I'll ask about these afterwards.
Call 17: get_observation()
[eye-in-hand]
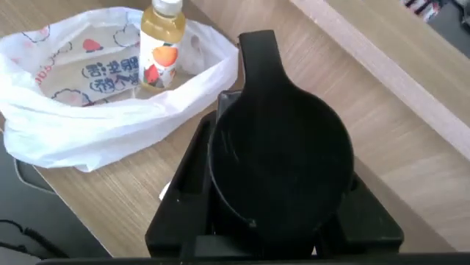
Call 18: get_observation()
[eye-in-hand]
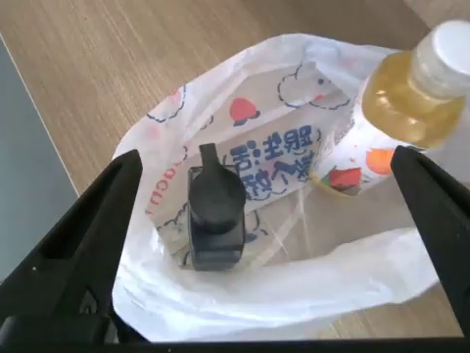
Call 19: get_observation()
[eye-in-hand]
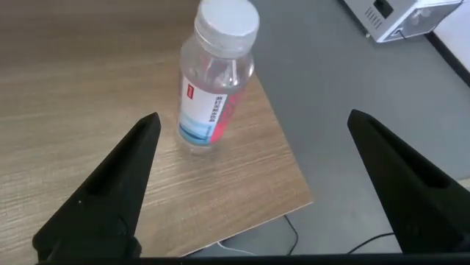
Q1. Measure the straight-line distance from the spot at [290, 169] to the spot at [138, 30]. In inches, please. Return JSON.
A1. {"result_in": 12}

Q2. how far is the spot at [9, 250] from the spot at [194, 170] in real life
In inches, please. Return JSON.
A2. {"result_in": 7}

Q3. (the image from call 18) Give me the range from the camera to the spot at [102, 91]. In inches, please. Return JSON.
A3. {"result_in": 13}

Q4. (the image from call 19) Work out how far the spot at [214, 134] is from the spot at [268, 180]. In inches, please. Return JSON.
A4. {"result_in": 4}

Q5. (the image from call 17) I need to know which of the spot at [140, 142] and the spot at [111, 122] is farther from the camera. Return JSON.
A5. {"result": "spot at [140, 142]"}

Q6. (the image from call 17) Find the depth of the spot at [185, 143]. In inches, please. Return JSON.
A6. {"result_in": 16}

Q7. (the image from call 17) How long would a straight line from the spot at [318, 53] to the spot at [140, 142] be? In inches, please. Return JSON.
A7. {"result_in": 13}

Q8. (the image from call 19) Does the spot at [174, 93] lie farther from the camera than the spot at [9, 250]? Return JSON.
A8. {"result": true}

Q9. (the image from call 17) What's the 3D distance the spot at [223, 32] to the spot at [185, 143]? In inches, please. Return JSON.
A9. {"result_in": 10}

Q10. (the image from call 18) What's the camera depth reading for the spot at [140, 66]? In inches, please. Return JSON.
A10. {"result_in": 13}

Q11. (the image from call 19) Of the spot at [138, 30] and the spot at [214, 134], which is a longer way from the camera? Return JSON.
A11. {"result": "spot at [138, 30]"}

